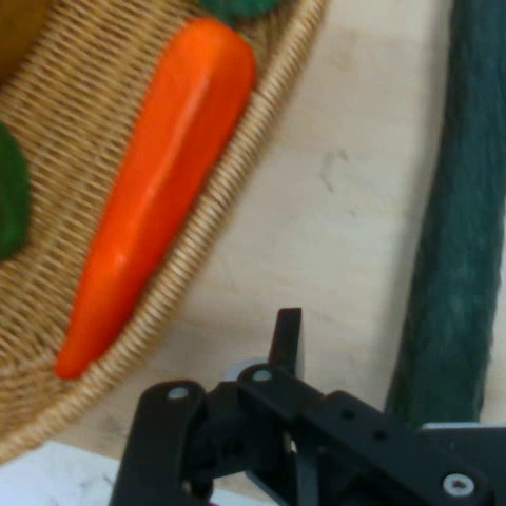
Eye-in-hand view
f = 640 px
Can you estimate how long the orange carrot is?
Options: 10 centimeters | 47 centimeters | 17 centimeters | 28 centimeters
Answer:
17 centimeters
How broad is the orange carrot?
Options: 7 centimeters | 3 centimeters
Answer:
3 centimeters
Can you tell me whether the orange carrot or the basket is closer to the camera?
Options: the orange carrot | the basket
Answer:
the orange carrot
